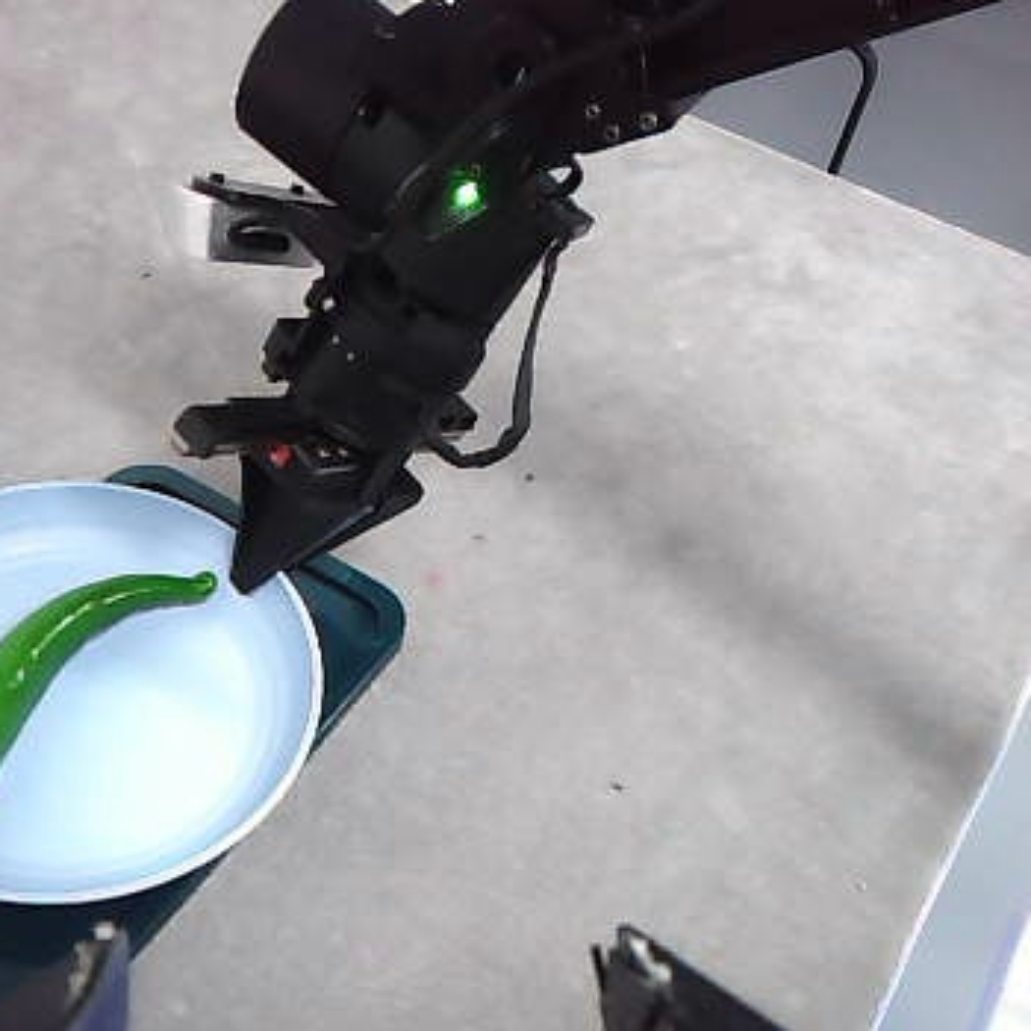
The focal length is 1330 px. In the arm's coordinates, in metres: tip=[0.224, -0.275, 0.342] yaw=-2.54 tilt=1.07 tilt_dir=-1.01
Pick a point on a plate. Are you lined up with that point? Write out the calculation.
Plate: pixel (145, 796)
Where the gripper would land, going straight down: below the image
Error right in the image ≈ -0.067 m
Error up in the image ≈ 0.249 m
Image right, in the arm's axes = (cos(yaw), sin(yaw)) = (cos(-2.54), sin(-2.54)) = (-0.824, -0.566)
Image up, in the arm's axes = (-sin(yaw), cos(yaw)) = (0.566, -0.824)
Move = error right × image right + error up × image up = -0.067 × (-0.824, -0.566) + 0.249 × (0.566, -0.824) = (0.196, -0.167) m
Target = tip + move = (0.224, -0.275) + (0.196, -0.167) = (0.420, -0.442) m
Distance to move = √(0.196² + (-0.167)²) = 0.257 m
Lined up (within 0.02 m)? 0.257 ≥ 0.02, so no
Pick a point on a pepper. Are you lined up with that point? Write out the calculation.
Pepper: pixel (27, 690)
Where the gripper would land, going straight down: below the image
Error right in the image ≈ -0.116 m
Error up in the image ≈ 0.286 m
Image right, in the arm's axes = (cos(yaw), sin(yaw)) = (cos(-2.54), sin(-2.54)) = (-0.824, -0.566)
Image up, in the arm's axes = (-sin(yaw), cos(yaw)) = (0.566, -0.824)
Move = error right × image right + error up × image up = -0.116 × (-0.824, -0.566) + 0.286 × (0.566, -0.824) = (0.257, -0.170) m
Target = tip + move = (0.224, -0.275) + (0.257, -0.170) = (0.481, -0.445) m
Distance to move = √(0.257² + (-0.170)²) = 0.308 m
Lined up (within 0.02 m)? 0.308 ≥ 0.02, so no
